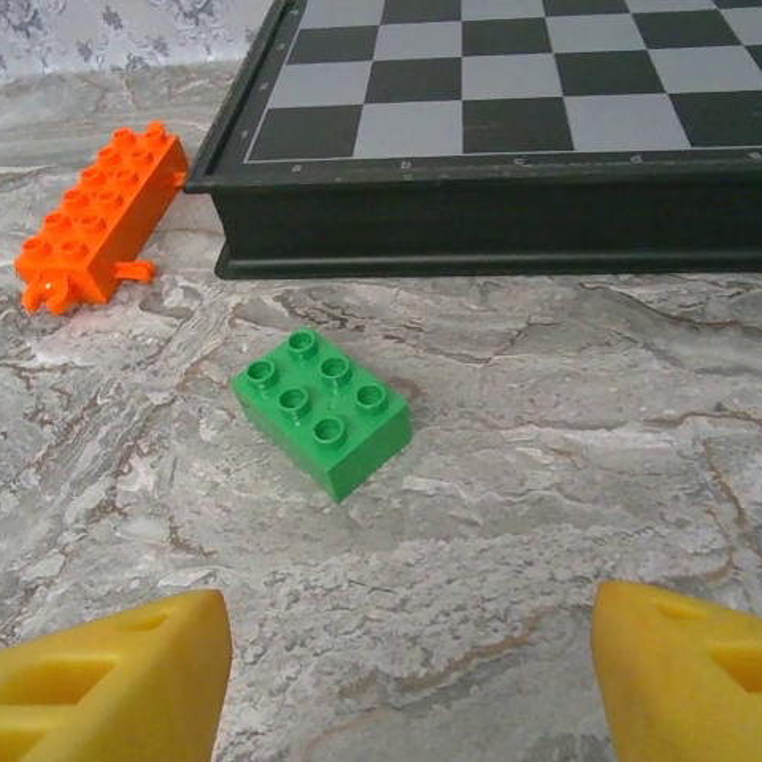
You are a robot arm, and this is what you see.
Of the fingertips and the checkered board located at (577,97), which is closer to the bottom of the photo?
the fingertips
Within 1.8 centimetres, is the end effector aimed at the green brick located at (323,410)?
nope
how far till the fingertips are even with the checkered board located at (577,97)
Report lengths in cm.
roughly 19.7 centimetres
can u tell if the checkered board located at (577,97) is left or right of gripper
right
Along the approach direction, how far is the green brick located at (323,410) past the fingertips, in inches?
roughly 3.7 inches
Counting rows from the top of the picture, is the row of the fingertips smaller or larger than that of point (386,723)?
smaller
